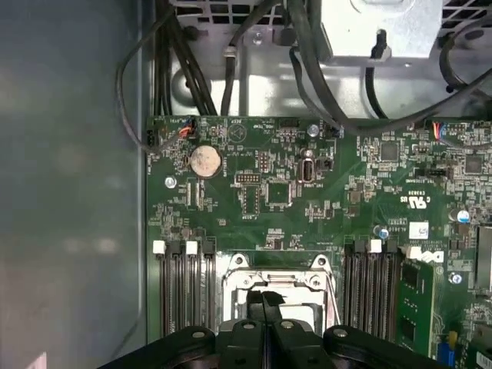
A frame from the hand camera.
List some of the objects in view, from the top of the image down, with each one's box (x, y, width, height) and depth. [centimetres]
1. black cable: [221, 0, 61, 116], 18.2 cm
2. black cable: [288, 0, 204, 135], 13.2 cm
3. black cable: [439, 15, 53, 86], 19.0 cm
4. black cable: [168, 16, 49, 99], 20.4 cm
5. black cable: [365, 30, 22, 89], 12.1 cm
6. black cable: [153, 30, 9, 86], 21.4 cm
7. black cable: [289, 47, 53, 83], 15.1 cm
8. green circuit board: [146, 117, 346, 240], 20.5 cm
9. black memory slot: [343, 250, 11, 75], 20.4 cm
10. black memory slot: [348, 254, 14, 75], 20.7 cm
11. black memory slot: [377, 254, 14, 84], 20.4 cm
12. black memory slot: [356, 254, 11, 76], 20.3 cm
13. black memory slot: [364, 254, 13, 80], 19.7 cm
14. black memory slot: [385, 254, 16, 87], 20.1 cm
15. black memory slot: [184, 254, 17, 71], 20.5 cm
16. black memory slot: [371, 254, 11, 82], 20.3 cm
17. black memory slot: [161, 256, 11, 81], 20.7 cm

